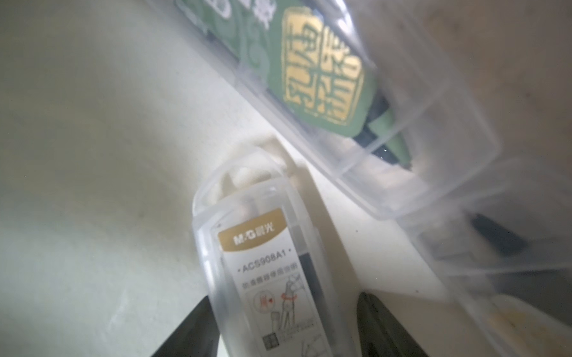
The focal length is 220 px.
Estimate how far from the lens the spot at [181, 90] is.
3.8 inches.

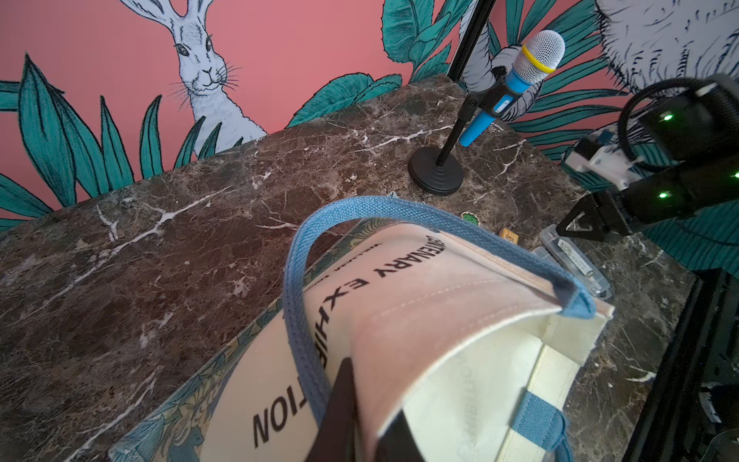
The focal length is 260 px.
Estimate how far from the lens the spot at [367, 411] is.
2.8 inches.

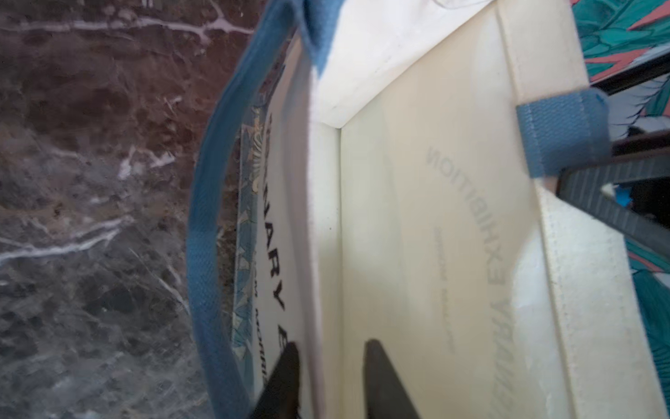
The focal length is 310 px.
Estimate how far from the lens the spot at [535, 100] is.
6.0 inches.

